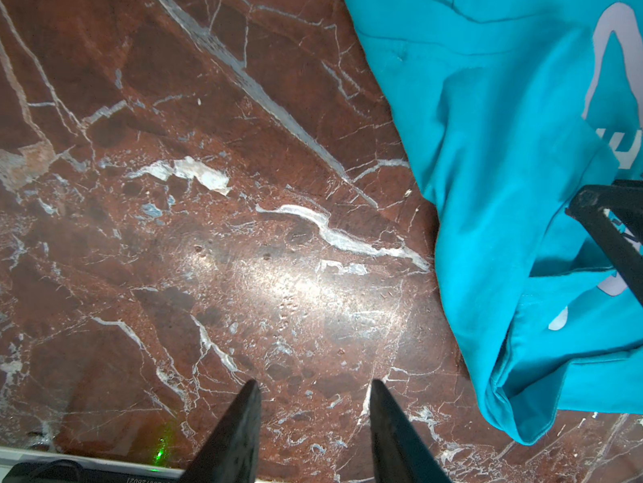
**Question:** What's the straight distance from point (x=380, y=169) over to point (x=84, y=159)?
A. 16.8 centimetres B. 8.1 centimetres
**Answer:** A. 16.8 centimetres

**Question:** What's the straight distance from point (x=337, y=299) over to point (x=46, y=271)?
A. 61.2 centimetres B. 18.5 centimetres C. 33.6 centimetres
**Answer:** B. 18.5 centimetres

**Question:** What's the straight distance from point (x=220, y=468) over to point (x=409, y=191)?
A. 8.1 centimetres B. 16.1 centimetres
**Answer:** B. 16.1 centimetres

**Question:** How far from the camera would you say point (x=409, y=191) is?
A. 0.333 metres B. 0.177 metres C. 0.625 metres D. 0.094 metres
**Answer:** B. 0.177 metres

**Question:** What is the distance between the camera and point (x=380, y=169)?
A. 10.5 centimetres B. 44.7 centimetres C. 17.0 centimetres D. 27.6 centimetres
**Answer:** C. 17.0 centimetres

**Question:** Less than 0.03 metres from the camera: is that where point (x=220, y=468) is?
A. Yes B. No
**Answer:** B. No

